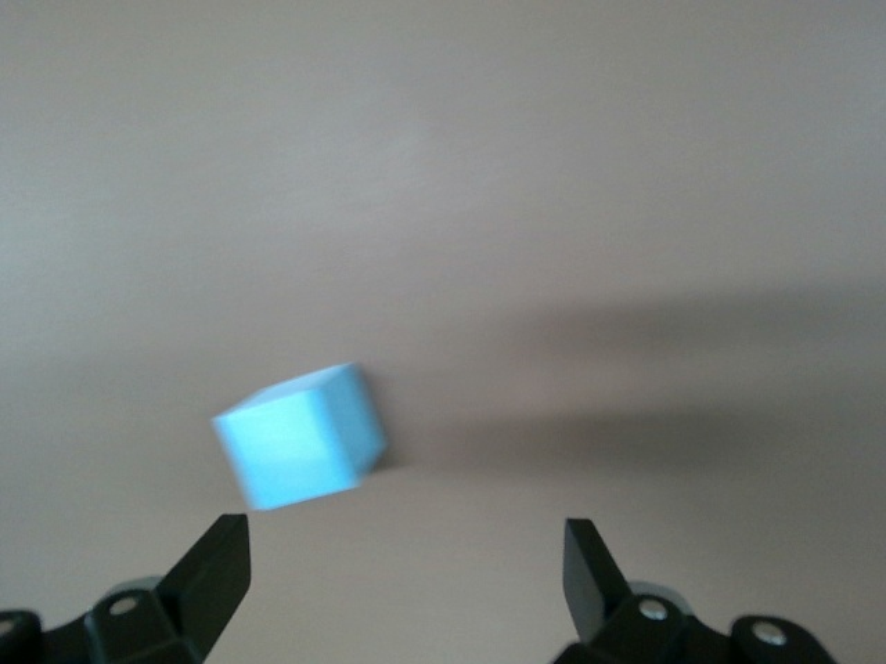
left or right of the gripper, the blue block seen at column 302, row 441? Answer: left
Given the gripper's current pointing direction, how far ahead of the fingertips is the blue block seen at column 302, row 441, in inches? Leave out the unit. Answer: 4.7
